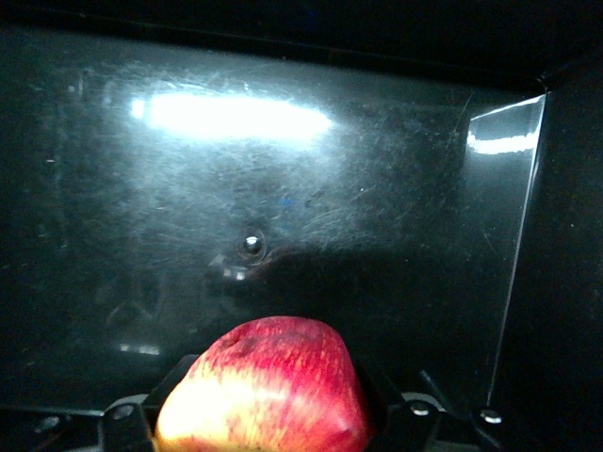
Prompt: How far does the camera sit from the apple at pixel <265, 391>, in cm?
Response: The apple at pixel <265, 391> is at a depth of 10.1 cm.

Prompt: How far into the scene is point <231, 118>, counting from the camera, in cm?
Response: Along the camera's viewing axis, point <231, 118> is 19.3 cm out.

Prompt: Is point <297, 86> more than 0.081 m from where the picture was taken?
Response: yes

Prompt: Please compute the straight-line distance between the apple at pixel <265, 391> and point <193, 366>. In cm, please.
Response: The distance from the apple at pixel <265, 391> to point <193, 366> is 3.2 cm.

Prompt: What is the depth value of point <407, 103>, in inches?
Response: Point <407, 103> sits 7.6 in from the camera.

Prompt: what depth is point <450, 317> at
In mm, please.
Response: Point <450, 317> lies at roughly 210 mm from the camera.

